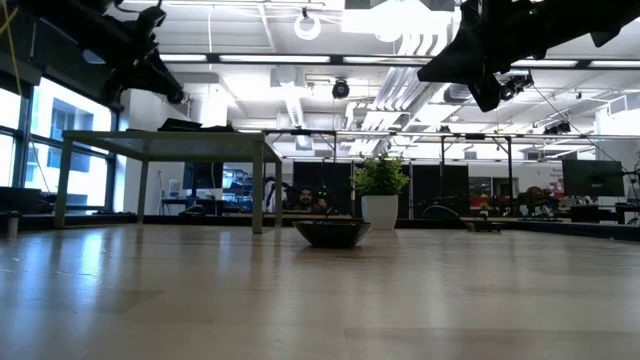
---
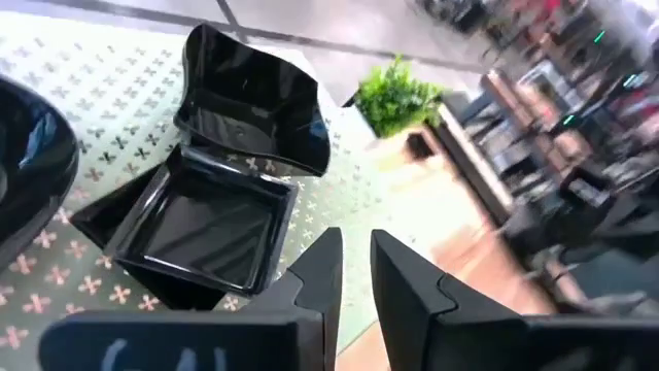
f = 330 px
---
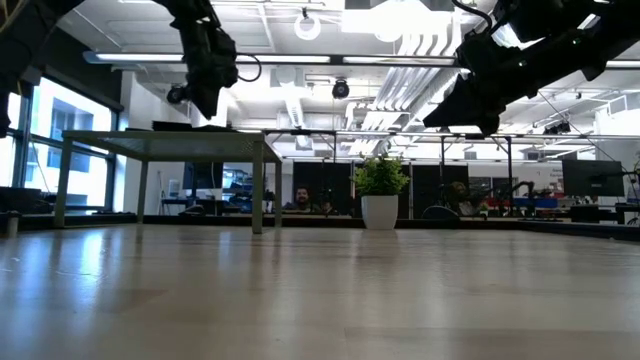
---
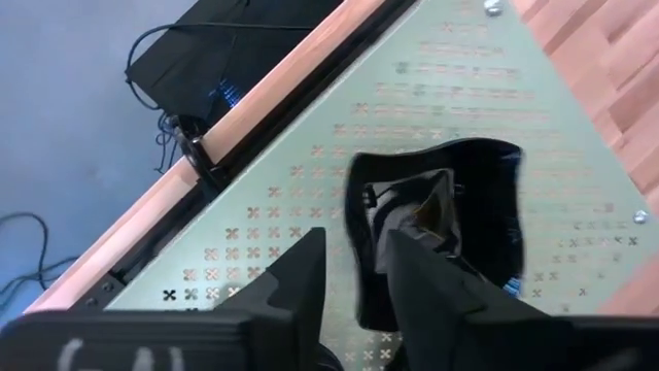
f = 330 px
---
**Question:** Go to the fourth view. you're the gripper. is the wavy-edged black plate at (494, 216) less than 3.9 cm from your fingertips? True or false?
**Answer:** False.

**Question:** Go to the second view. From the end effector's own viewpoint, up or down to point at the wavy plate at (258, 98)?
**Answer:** Up.

